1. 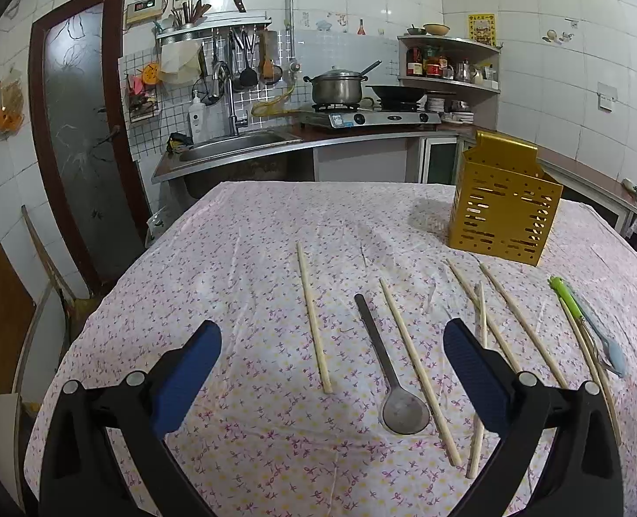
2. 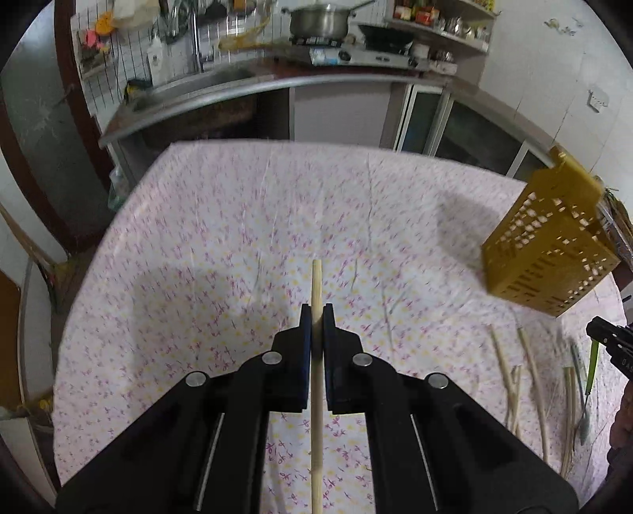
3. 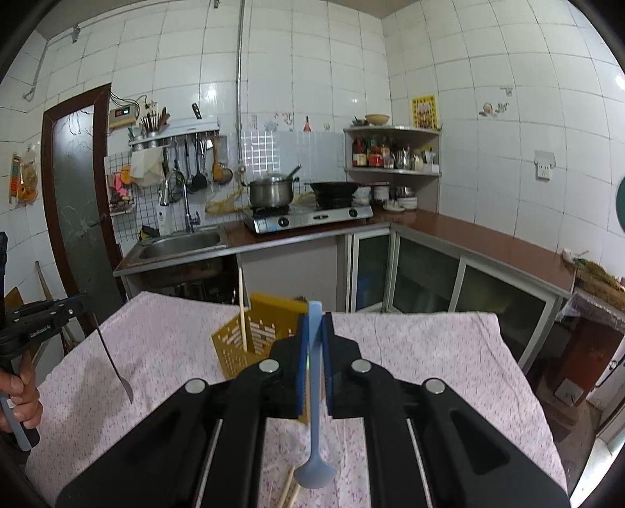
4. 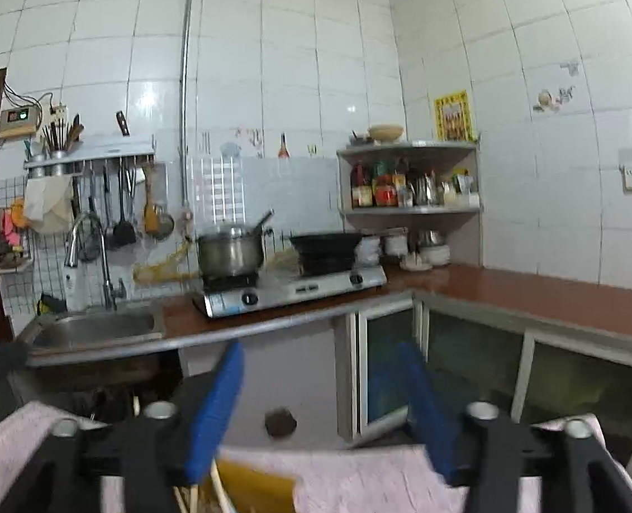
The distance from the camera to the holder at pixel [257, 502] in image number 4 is 215 mm.
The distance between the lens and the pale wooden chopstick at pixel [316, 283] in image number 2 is 139 mm.
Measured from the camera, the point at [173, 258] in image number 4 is 1414 mm away.
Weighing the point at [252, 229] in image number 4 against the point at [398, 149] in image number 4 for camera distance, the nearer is the point at [252, 229] in image number 4.
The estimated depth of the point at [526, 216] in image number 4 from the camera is 1406 mm.
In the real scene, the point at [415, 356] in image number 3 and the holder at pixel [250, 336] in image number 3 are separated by 318 mm, point to point.
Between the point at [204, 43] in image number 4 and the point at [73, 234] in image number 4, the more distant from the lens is the point at [204, 43] in image number 4.
